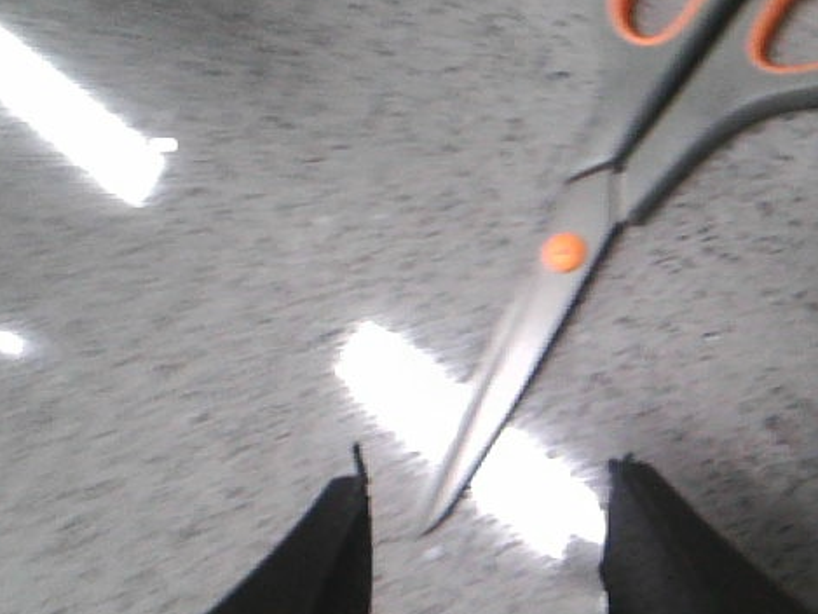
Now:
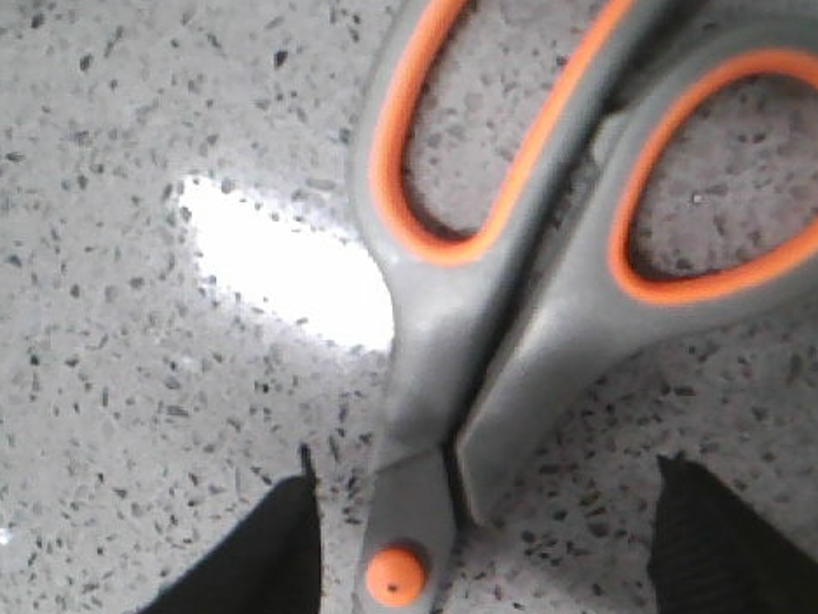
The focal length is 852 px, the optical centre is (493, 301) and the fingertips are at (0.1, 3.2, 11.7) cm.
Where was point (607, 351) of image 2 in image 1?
[737, 104]
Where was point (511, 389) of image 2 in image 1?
[667, 127]
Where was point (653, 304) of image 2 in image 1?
[771, 74]
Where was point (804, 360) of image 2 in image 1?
out of view
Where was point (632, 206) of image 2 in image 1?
[769, 21]
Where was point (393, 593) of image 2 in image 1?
[558, 267]
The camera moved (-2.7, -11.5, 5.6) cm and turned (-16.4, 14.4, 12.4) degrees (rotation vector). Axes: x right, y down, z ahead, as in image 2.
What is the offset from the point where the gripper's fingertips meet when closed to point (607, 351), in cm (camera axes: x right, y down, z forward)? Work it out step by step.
Match in image 1: (737, 104)
Lens distortion: small
With the camera's turn undone = (737, 104) rotated by (16.4, -14.4, -12.4) degrees = (453, -197)
Disparity in y = -197 - 351 = -548 px
Pixels from centre = -197 - 301 = -498 px
Depth = (focal length * move down - pixels from centre * move ahead) / disparity = (852 * (-11.5) - (-498) * 5.6) / (-548) = (-9798 - (-2788.8)) / (-548) = -7009.2 / (-548) = 12.8 cm
Right of the camera = (x - centre x) * depth / focal length = (607 - 493) * 12.8 / 852 = 1.7 cm
Down from the camera = (y - centre y) * depth / focal length = (351 - 301) * 12.8 / 852 = 0.8 cm
Offset = (right, down, depth) - fingertips = (1.7, 0.8, 12.8) - (0.1, 3.2, 11.7) = (1.6, -2.4, 1.1) cm
Between the fingers? no
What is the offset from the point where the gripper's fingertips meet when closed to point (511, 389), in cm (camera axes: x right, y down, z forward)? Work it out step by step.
Match in image 1: (667, 127)
Lens distortion: small
With the camera's turn undone = (667, 127) rotated by (16.4, -14.4, -12.4) degrees = (384, -159)
Disparity in y = -159 - 389 = -548 px
Pixels from centre = -159 - 301 = -460 px
Depth = (focal length * move down - pixels from centre * move ahead) / disparity = (852 * (-11.5) - (-460) * 5.6) / (-548) = (-9798 - (-2576)) / (-548) = -7222 / (-548) = 13.2 cm
Right of the camera = (x - centre x) * depth / focal length = (511 - 493) * 13.2 / 852 = 0.3 cm
Down from the camera = (y - centre y) * depth / focal length = (389 - 301) * 13.2 / 852 = 1.4 cm
Offset = (right, down, depth) - fingertips = (0.3, 1.4, 13.2) - (0.1, 3.2, 11.7) = (0.2, -1.8, 1.5) cm
Between the fingers? no
